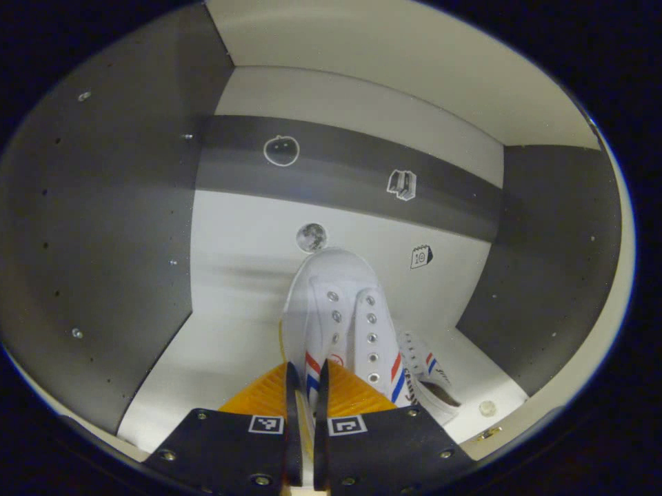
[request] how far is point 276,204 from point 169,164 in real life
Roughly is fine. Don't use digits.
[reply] six inches
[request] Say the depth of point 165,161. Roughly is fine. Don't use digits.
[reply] six inches
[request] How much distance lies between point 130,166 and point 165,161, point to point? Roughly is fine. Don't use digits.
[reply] two inches
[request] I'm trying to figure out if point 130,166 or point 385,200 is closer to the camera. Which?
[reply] point 130,166
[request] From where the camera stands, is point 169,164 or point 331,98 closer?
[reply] point 169,164
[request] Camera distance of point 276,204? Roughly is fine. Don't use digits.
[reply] eleven inches
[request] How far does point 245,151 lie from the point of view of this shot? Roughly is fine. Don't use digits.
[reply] nine inches
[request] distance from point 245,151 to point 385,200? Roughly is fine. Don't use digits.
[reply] eight inches
